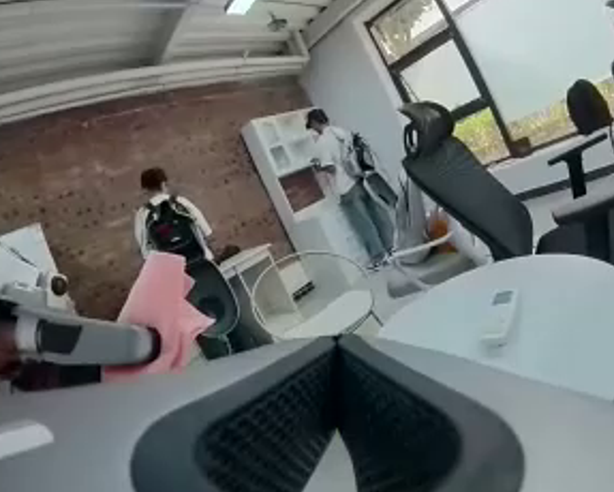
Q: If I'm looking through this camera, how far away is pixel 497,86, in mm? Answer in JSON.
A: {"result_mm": 2646}
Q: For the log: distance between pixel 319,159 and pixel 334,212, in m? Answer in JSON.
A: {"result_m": 0.564}
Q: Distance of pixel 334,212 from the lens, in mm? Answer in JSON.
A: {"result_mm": 3232}
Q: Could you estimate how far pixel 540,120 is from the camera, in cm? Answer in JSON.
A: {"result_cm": 250.9}
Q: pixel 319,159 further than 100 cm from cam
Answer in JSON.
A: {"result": true}
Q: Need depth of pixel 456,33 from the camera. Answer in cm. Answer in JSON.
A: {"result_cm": 261.2}
